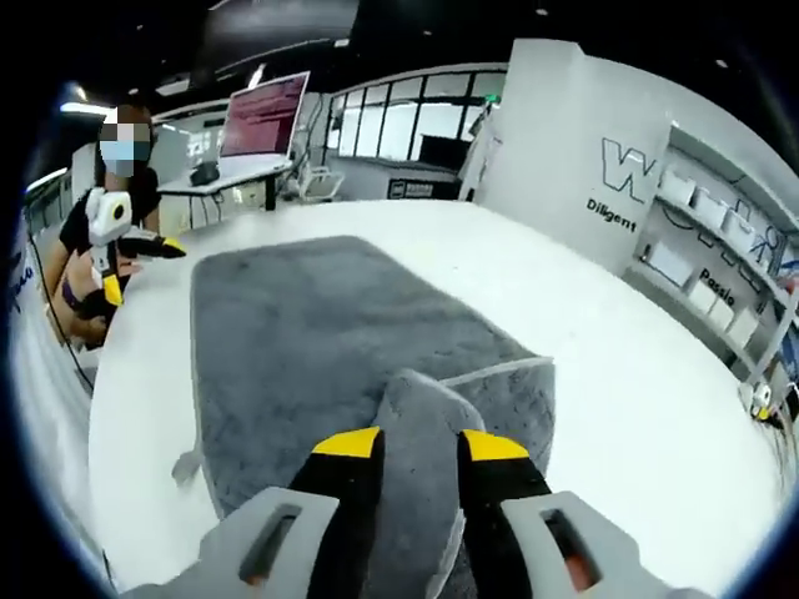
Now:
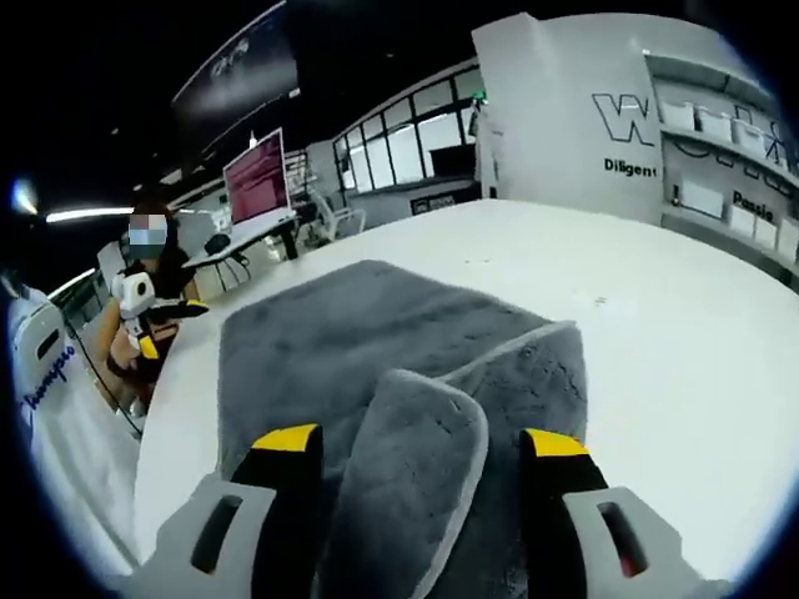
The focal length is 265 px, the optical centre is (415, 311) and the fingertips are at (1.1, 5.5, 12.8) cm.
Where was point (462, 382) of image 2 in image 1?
[459, 390]
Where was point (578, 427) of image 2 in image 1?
[549, 443]
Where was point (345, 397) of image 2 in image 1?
[344, 384]
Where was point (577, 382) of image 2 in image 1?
[550, 408]
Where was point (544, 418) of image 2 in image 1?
[525, 434]
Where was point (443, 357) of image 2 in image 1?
[438, 362]
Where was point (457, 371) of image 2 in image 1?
[454, 379]
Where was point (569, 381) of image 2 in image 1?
[546, 407]
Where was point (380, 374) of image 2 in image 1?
[392, 371]
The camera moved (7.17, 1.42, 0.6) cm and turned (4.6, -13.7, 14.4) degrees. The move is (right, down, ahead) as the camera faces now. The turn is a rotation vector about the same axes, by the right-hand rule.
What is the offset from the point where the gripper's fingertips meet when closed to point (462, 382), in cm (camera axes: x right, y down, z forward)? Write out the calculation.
Same point in image 1: (459, 390)
Lens distortion: small
Without the rotation = (459, 390) rotated by (-4.6, 13.7, -14.4) degrees = (554, 398)
Disparity in x = 554 - 462 = 92 px
Pixels from centre = 554 - 415 = 139 px
Depth = (focal length * move right - pixels from centre * move ahead) / disparity = (265 * 7.17 - 139 * 0.6) / 92 = (1900.05 - 83.4) / 92 = 1816.65 / 92 = 19.7 cm
Right of the camera ~ 3.6 cm
Down from the camera ~ 5.5 cm
Offset = (right, down, depth) - fingertips = (3.6, 5.5, 19.7) - (1.1, 5.5, 12.8) = (2.5, 0.0, 6.9) cm
Between the fingers? no
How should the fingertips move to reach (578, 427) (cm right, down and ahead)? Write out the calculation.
Same point in image 1: (549, 443)
Lens distortion: too large to triangulate
Estimated depth ~ 13.6 cm
Right of the camera ~ 10.6 cm
Down from the camera ~ 7.6 cm
Offset = (right, down, depth) - fingertips = (10.6, 7.6, 13.6) - (1.1, 5.5, 12.8) = (9.5, 2.1, 0.8) cm
Between the fingers? no
